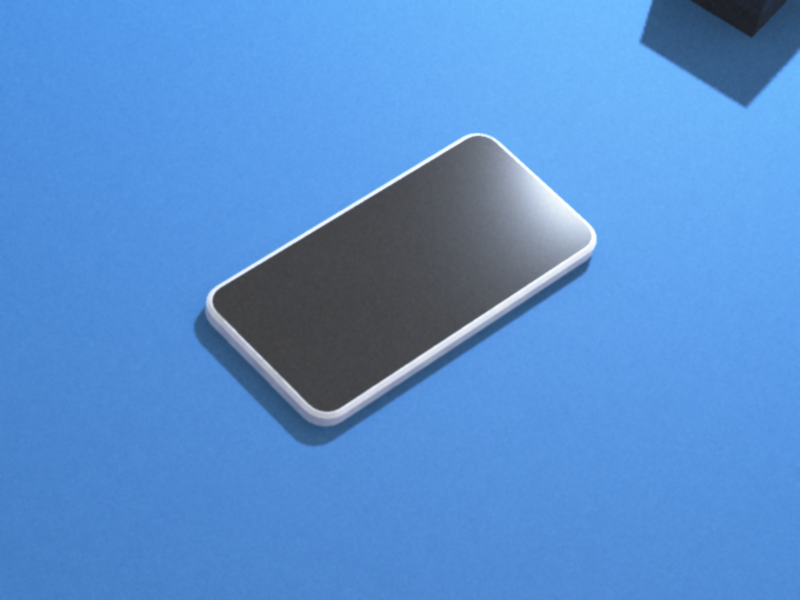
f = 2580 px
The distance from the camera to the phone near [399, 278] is 103 cm.
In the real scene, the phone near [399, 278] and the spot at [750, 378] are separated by 15 cm, point to point.
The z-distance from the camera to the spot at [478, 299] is 103 cm.
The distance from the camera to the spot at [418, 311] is 102 cm.
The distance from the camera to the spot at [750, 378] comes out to 104 cm.
